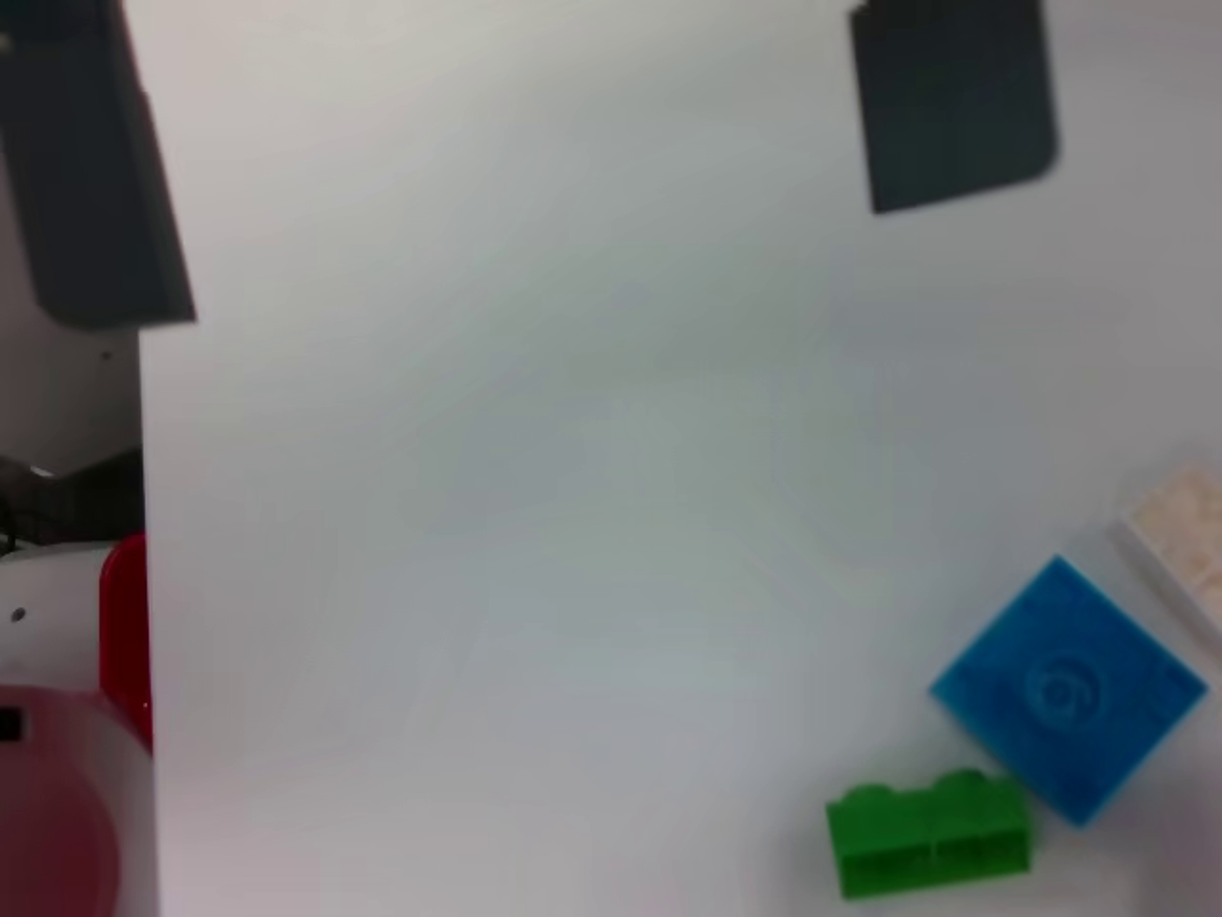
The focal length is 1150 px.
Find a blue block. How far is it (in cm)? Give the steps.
Pixel: (1066, 688)
Endpoints: (1003, 761), (1130, 621)
Size in pixels = √((1130 - 1003)² + (761 - 621)²) = 189 px
Physical size ≈ 3.2 cm
Depth = focal length × physical size / size in pixels = 1150 × 3.2 / 189 = 19.5 cm
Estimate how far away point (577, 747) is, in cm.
21.4
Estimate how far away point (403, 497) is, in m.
0.230
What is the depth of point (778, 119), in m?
0.237
